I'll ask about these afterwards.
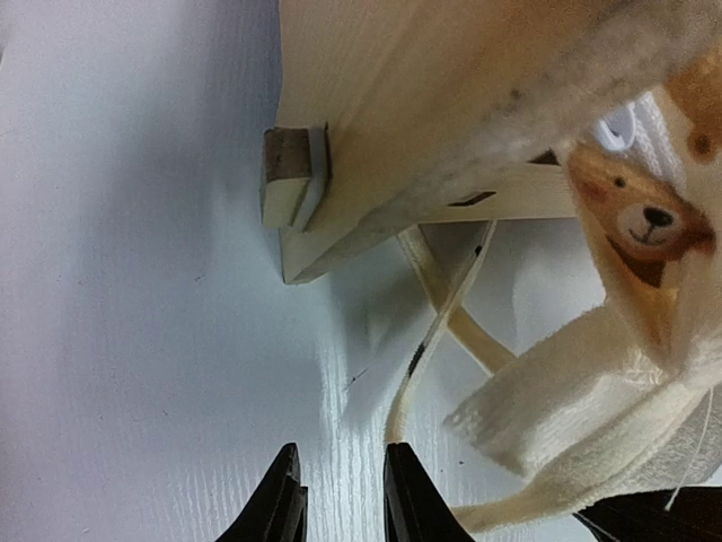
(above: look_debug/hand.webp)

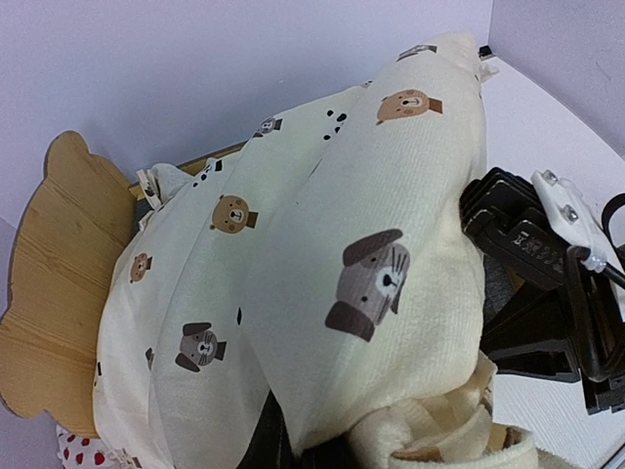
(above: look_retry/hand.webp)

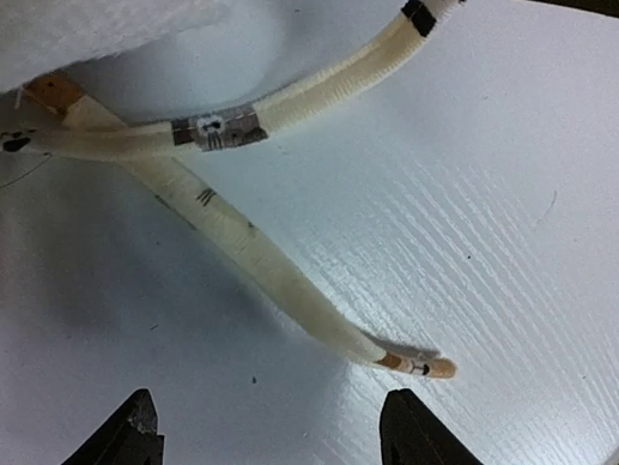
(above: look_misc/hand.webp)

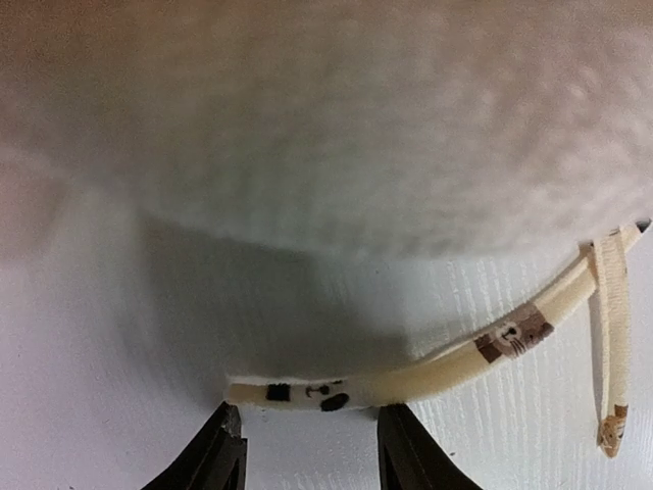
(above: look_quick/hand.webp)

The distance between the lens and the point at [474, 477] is 9.5 centimeters.
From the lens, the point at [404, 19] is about 8.6 centimeters away.
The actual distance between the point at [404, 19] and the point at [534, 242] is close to 7.9 centimeters.
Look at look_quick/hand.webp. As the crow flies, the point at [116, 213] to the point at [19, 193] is 5.0 centimeters.
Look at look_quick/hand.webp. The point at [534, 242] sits 9.6 centimeters from the camera.
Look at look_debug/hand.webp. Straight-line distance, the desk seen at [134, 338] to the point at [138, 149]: 7.9 centimeters.
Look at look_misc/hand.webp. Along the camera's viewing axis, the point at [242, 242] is 11.7 centimeters out.
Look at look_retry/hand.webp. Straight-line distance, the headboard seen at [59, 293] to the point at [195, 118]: 37.8 centimeters.
